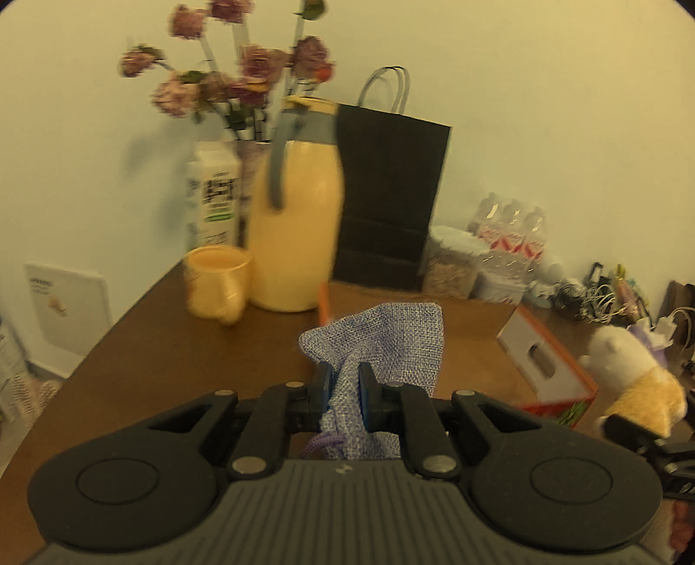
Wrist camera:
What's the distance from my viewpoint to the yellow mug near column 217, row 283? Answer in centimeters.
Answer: 40.5 cm.
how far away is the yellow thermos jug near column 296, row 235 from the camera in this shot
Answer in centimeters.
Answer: Close to 43.9 cm.
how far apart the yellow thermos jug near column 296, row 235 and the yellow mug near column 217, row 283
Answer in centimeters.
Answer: Around 12.5 cm.
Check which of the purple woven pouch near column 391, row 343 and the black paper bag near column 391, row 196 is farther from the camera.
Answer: The black paper bag, I'd say.
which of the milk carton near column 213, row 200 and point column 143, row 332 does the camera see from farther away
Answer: The farther one is the milk carton near column 213, row 200.
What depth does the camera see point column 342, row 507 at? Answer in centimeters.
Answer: It's 4.8 cm away.
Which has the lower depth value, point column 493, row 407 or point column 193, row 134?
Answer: I'd say point column 493, row 407.
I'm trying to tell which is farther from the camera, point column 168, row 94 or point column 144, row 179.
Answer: Point column 144, row 179 is the farther one.
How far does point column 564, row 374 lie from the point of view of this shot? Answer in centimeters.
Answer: 35.3 cm.
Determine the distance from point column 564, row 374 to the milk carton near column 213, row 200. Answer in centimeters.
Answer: I'd say 59.0 cm.
